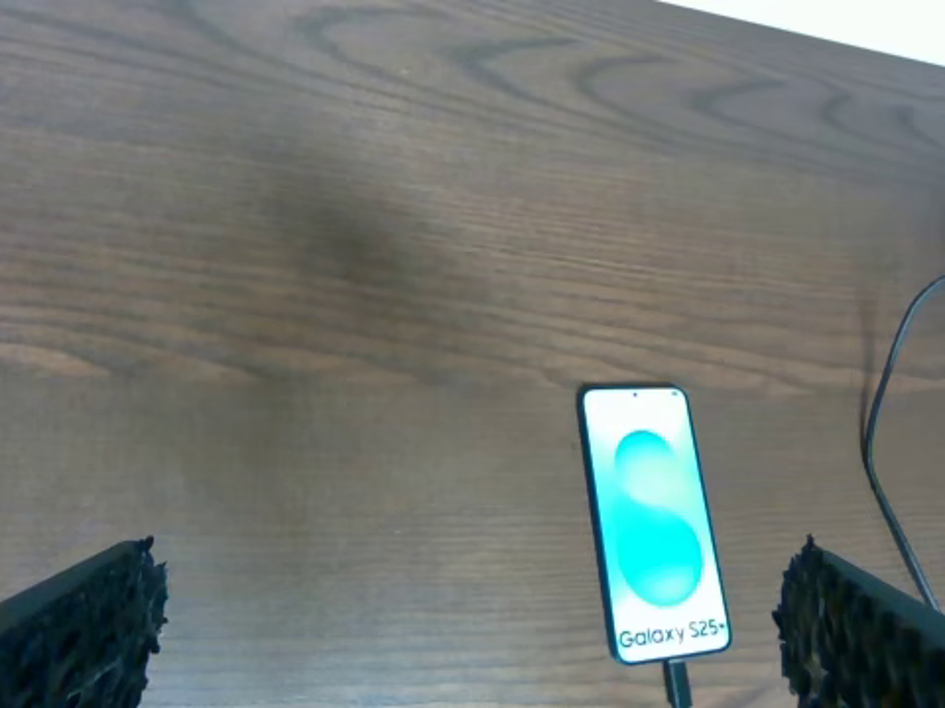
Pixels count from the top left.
the phone located at (666,616) end-to-end length (cm) = 15.6
